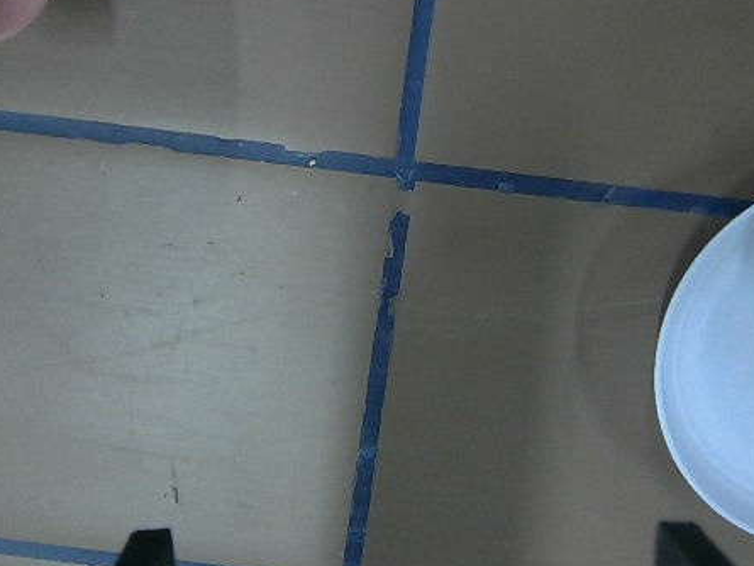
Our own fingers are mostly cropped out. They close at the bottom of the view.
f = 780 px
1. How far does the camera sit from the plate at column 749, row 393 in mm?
~419 millimetres
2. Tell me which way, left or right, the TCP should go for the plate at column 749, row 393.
right
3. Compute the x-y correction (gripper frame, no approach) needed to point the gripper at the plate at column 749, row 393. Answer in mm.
203 millimetres to the right; 40 millimetres down
